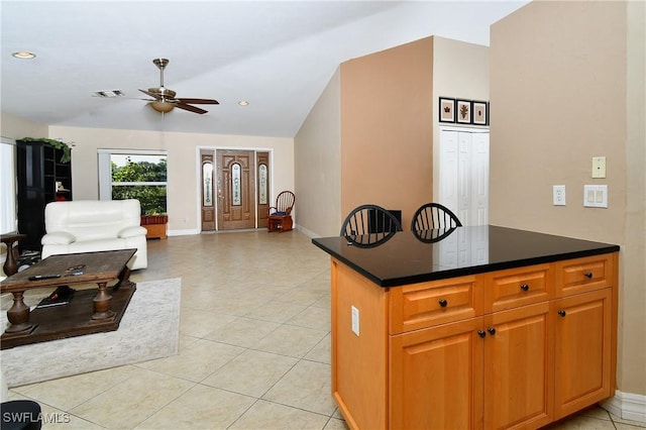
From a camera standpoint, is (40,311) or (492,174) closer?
(492,174)

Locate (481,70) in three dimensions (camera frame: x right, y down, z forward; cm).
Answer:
(239, -218, 512)

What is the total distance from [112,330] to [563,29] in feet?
12.2

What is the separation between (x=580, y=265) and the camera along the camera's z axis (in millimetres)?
1585

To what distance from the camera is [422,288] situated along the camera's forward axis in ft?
3.96

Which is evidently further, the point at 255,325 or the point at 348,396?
the point at 255,325

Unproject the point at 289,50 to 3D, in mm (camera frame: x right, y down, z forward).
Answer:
(-480, -2330, 4832)

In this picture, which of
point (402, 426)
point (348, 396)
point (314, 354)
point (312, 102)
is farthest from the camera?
point (312, 102)

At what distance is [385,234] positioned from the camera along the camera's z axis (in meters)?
2.07

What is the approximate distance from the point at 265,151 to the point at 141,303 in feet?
19.4

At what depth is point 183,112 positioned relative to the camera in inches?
266

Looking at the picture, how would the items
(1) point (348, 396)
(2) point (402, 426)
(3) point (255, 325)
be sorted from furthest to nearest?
(3) point (255, 325)
(1) point (348, 396)
(2) point (402, 426)

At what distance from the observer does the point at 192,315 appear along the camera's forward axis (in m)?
3.05

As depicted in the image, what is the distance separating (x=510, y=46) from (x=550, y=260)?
1.53 m

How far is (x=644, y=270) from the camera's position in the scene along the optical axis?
65.0 inches

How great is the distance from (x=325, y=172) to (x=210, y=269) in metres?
2.78

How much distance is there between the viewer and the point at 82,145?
7078mm

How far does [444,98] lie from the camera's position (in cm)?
494

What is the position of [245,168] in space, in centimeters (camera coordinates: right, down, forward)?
(-194, -118, 854)

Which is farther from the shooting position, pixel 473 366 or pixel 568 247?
pixel 568 247

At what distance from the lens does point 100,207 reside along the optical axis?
15.6 feet

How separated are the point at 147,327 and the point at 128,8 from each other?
2.86 m

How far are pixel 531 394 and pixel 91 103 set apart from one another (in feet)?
23.1
